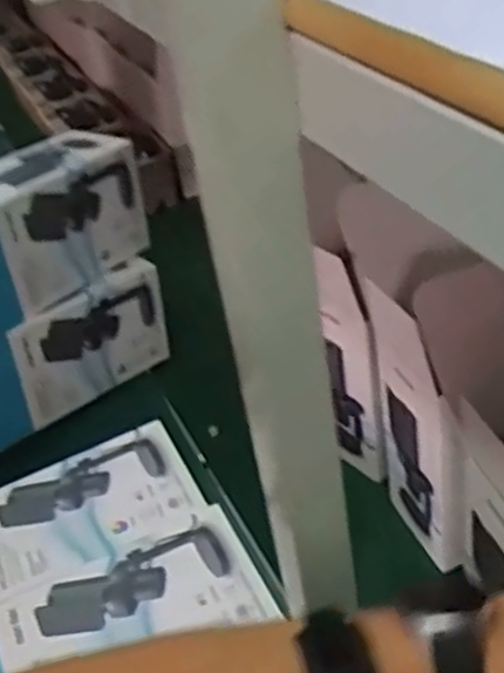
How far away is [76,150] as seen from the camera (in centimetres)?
108.9

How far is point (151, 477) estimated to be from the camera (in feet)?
2.742

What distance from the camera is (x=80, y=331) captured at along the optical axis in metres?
1.080

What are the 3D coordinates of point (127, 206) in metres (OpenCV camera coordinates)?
(-0.173, -0.178, 1.148)

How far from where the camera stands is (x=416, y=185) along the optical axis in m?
0.279

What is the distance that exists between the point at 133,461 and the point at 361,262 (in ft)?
1.041

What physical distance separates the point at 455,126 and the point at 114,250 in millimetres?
894

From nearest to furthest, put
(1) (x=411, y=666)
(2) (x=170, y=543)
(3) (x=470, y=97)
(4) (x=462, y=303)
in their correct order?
1. (3) (x=470, y=97)
2. (1) (x=411, y=666)
3. (4) (x=462, y=303)
4. (2) (x=170, y=543)

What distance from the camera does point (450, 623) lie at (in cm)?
38.3

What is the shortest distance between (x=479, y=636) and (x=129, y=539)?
0.447m

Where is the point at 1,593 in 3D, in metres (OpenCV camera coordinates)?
(-0.231, 0.237, 0.737)

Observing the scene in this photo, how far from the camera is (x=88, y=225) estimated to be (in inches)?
42.06

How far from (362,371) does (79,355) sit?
0.400m

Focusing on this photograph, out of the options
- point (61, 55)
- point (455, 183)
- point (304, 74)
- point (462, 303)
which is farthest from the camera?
point (61, 55)

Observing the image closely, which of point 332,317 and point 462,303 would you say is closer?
point 462,303

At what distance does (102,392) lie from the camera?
1.144m

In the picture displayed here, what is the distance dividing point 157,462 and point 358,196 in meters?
0.350

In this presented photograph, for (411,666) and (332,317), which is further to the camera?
(332,317)

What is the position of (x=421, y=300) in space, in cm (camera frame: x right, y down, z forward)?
(13.3, -2.8, 65.1)

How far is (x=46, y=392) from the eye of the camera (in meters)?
1.075

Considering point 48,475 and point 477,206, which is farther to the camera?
point 48,475

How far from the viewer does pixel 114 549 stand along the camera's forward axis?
758mm

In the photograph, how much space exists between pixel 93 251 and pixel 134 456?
33.0 cm
